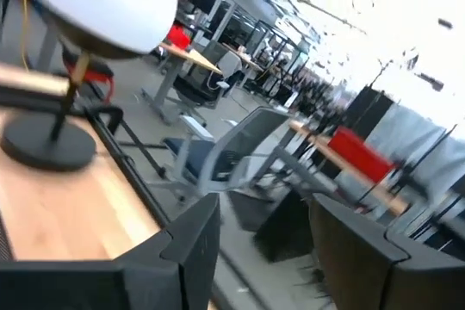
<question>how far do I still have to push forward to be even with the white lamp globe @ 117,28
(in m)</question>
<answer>0.327</answer>
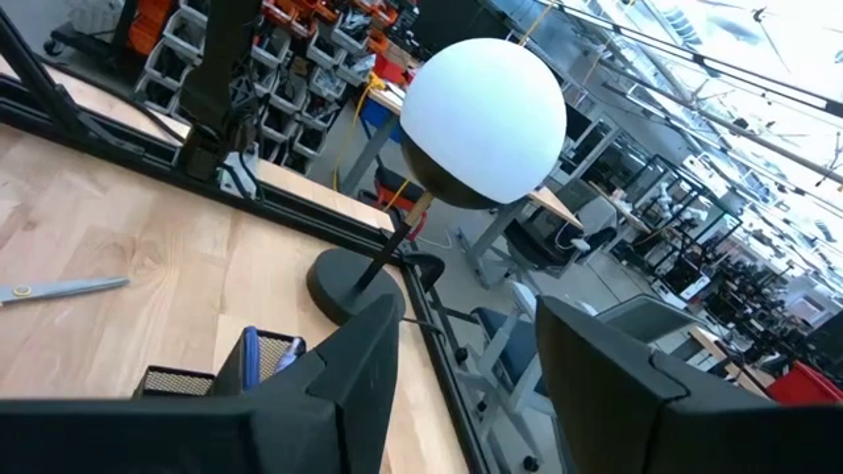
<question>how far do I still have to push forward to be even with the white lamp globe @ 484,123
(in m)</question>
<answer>0.367</answer>
